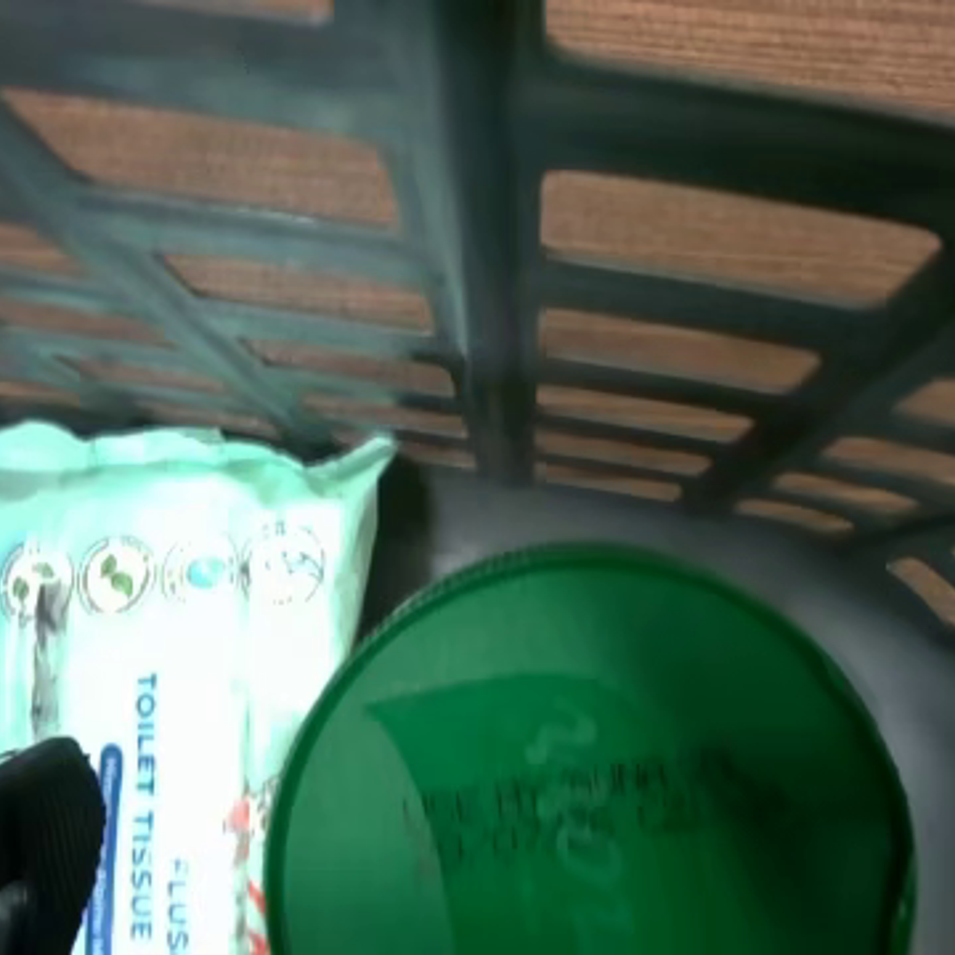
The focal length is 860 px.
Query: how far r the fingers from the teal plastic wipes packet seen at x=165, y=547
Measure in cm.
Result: 8.4 centimetres.
